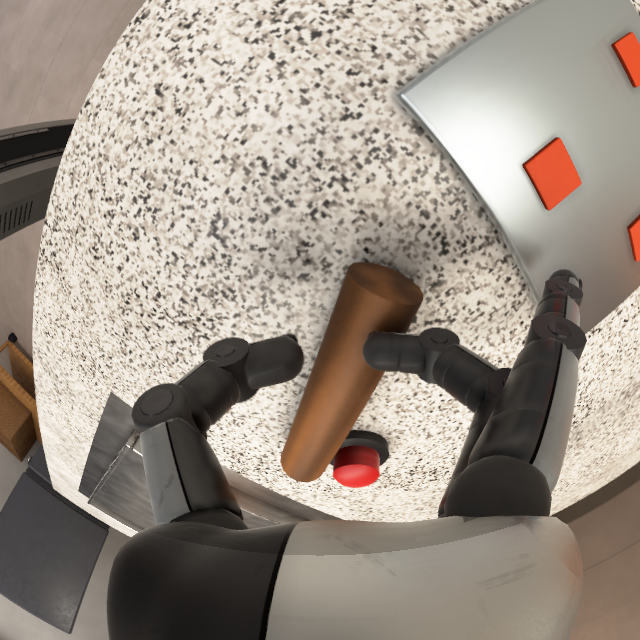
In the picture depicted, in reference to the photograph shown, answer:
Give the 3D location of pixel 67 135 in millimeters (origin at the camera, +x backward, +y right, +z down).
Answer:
(-361, -500, -365)

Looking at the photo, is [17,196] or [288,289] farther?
[17,196]

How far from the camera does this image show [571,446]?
22.1cm

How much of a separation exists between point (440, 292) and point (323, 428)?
0.097 meters

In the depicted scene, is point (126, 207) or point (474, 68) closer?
point (474, 68)

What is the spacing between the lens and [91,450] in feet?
1.083

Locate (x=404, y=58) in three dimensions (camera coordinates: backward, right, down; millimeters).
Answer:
(-88, 35, -109)

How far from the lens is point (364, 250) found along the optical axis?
0.457ft

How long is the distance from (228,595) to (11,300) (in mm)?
2724

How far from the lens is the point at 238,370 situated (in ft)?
0.351

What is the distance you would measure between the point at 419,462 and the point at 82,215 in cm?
31.9

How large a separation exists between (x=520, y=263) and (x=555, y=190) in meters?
0.042

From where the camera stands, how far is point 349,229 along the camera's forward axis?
134 mm

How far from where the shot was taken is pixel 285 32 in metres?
0.085

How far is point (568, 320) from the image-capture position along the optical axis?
0.213ft

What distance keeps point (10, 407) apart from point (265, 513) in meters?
2.779

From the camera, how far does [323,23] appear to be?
0.269 ft

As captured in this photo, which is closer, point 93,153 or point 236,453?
point 93,153

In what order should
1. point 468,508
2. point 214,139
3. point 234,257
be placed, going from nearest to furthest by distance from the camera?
point 468,508, point 214,139, point 234,257

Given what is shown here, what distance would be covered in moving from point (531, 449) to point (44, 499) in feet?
7.205

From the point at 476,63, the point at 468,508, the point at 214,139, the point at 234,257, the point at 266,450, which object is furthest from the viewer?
the point at 266,450

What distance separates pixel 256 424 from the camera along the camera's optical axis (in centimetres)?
22.2

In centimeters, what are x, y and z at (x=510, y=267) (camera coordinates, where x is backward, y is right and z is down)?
(-13.4, 10.0, -2.8)
